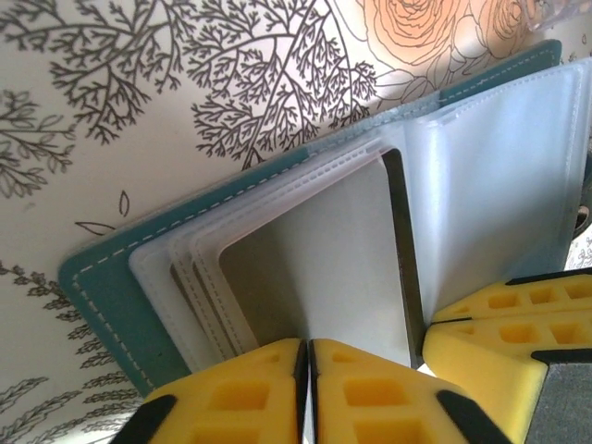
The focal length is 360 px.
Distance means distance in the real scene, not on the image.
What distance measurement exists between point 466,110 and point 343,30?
0.154 ft

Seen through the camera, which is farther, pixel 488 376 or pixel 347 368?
pixel 488 376

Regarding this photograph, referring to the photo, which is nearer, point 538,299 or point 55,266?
point 55,266

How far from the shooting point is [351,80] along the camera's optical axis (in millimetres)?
90

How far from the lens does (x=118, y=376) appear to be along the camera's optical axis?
82mm

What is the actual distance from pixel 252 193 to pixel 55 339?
0.050 metres

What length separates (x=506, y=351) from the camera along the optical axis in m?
0.100

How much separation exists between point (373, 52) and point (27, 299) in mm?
94

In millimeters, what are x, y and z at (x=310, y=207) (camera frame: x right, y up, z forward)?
(3, 4, 88)

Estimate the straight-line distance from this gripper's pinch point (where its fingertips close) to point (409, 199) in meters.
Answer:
0.052

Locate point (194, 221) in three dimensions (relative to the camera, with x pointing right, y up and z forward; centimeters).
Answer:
(-2.2, 0.0, 7.7)

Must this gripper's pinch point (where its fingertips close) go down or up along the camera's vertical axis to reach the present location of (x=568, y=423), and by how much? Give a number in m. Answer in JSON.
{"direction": "down", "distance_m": 0.019}

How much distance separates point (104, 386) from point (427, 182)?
9.9cm

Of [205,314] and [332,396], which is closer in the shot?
[332,396]

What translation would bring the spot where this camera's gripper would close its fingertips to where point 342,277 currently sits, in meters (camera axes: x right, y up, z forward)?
(0.010, 0.019, 0.005)

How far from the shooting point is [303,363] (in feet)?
0.275

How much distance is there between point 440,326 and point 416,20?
3.73 inches

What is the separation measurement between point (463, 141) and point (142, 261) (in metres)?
0.095

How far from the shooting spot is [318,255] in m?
0.093

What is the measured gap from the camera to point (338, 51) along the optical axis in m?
0.085

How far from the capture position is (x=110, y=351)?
7.8cm

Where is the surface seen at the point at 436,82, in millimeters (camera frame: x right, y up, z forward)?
(40, 41, 105)

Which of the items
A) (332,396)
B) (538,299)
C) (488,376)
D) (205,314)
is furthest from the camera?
(538,299)

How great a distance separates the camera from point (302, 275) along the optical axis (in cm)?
9.2

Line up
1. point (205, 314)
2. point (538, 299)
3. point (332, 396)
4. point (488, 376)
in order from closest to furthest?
1. point (332, 396)
2. point (205, 314)
3. point (488, 376)
4. point (538, 299)

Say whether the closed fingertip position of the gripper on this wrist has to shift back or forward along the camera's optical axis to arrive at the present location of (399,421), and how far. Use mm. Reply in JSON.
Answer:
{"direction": "back", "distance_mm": 38}

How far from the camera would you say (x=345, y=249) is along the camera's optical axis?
0.097 m
